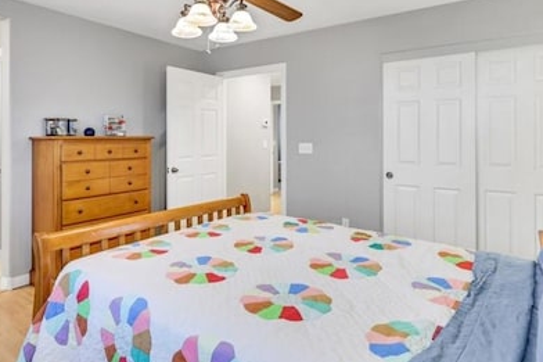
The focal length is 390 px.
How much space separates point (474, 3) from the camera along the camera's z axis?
331 centimetres

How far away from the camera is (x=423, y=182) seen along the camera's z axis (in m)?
3.72

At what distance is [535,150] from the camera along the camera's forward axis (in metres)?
3.25

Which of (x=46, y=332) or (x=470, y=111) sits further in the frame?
(x=470, y=111)

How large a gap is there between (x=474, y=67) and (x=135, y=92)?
333 centimetres

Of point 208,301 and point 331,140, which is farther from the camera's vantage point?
point 331,140

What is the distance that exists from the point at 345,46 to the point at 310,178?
144cm

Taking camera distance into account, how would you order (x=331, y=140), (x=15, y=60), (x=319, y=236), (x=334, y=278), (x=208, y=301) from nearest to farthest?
(x=208, y=301)
(x=334, y=278)
(x=319, y=236)
(x=15, y=60)
(x=331, y=140)

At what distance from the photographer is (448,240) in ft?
12.1

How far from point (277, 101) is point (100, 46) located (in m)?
4.96

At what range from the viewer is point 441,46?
11.5 ft

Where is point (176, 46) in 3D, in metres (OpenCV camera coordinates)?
(-1.17, -1.66, 4.58)

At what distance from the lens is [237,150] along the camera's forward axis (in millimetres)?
5628

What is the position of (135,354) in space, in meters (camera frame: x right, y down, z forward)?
(-0.47, 0.58, 1.38)

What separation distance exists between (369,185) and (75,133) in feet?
9.51

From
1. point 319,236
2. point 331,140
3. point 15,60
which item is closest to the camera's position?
point 319,236

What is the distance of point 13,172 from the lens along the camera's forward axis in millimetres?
3177

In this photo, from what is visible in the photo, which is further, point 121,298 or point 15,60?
point 15,60

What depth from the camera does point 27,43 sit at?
3.15 metres

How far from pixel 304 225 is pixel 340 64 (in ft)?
6.95

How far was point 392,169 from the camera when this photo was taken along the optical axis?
151 inches

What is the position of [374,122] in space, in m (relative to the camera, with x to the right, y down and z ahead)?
(1.01, -0.59, 3.90)

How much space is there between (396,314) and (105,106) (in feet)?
11.4
